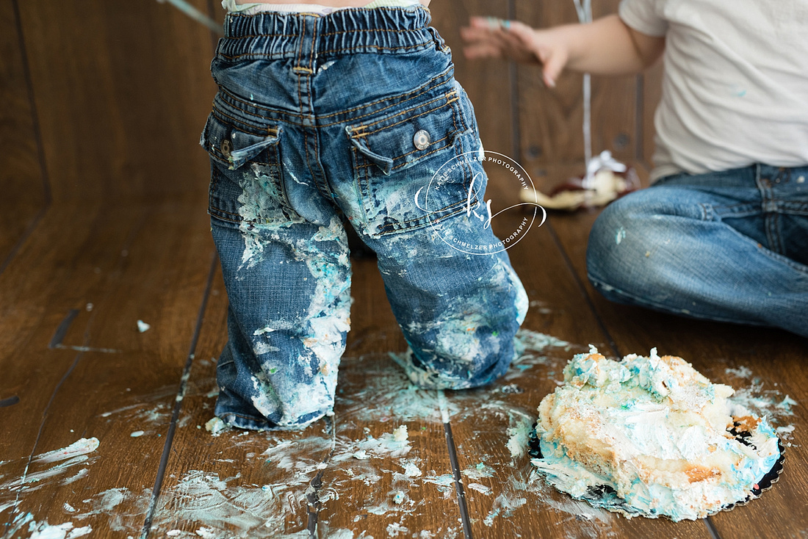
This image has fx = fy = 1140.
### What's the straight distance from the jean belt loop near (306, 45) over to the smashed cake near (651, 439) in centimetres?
43.5 cm.

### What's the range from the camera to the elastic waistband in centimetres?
94.1 cm.

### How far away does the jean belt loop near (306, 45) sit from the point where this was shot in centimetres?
94.0 cm.

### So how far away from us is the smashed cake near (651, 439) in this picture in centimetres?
95.0 cm.

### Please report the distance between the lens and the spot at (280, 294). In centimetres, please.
103.4 cm.

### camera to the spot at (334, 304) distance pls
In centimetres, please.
107.0 cm.

